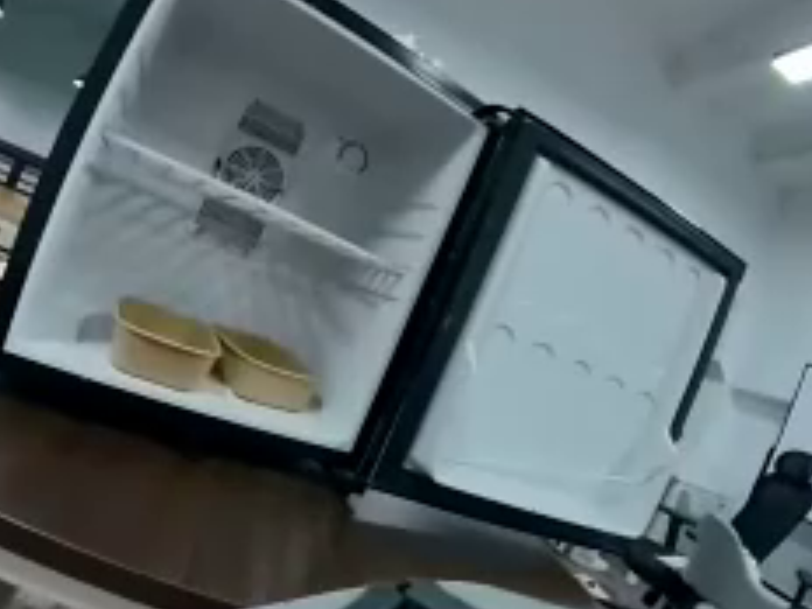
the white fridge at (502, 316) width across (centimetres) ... 47.3
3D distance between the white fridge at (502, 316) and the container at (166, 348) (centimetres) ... 36.2
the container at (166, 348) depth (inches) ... 19.6
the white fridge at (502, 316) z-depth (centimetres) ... 59.4
